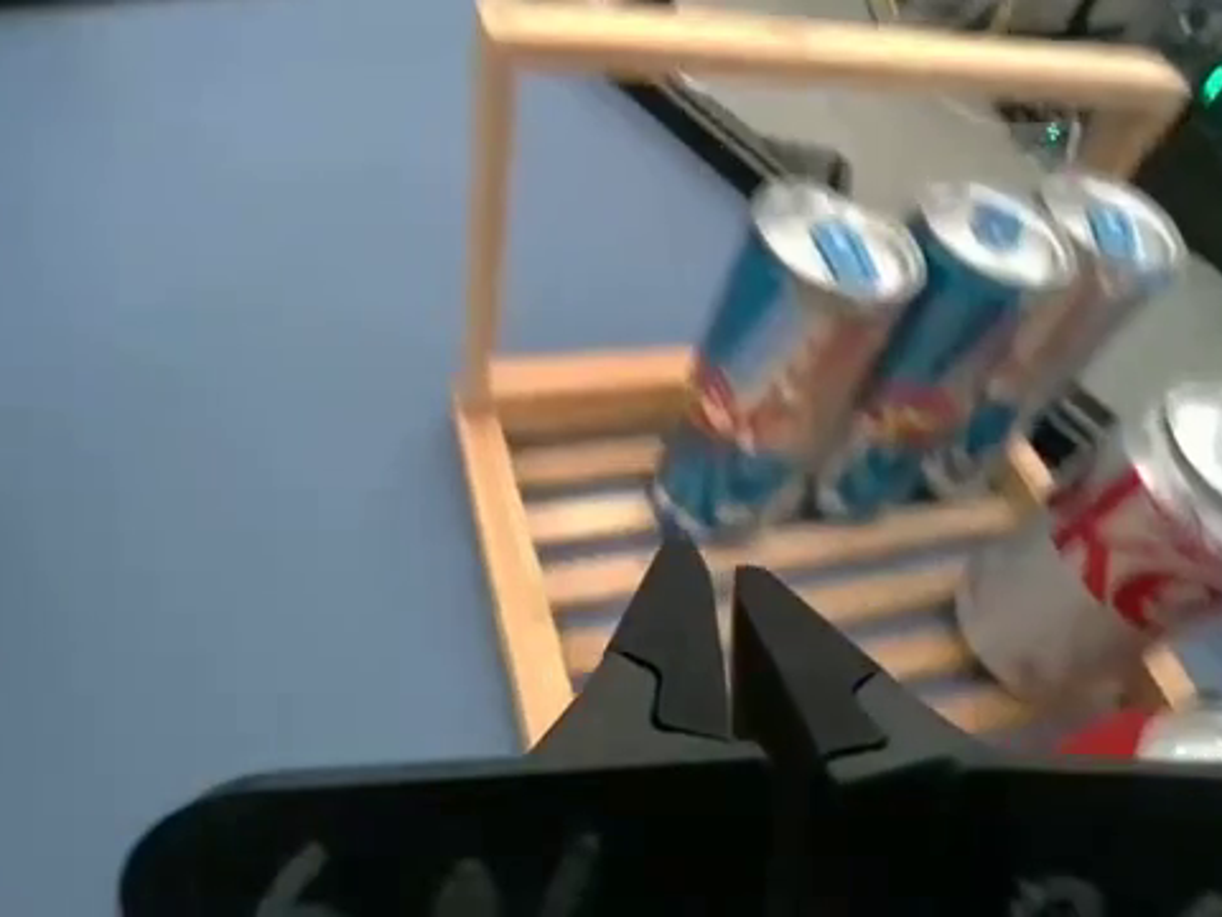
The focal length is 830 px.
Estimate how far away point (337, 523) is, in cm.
29.6
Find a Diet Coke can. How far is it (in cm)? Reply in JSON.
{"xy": [1213, 734], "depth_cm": 18.1}
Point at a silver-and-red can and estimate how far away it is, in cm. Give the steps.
Pixel: (1190, 523)
Edges: (1084, 470), (1201, 618)
Span in pixels = sqrt((1201 - 1084)**2 + (618 - 470)**2) = 189 px
True span ~ 5.4 cm
Depth = focal length * true span / span in pixels = 830 * 5.4 / 189 = 23.7 cm
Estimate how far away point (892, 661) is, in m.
0.314
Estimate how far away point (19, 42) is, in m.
0.440
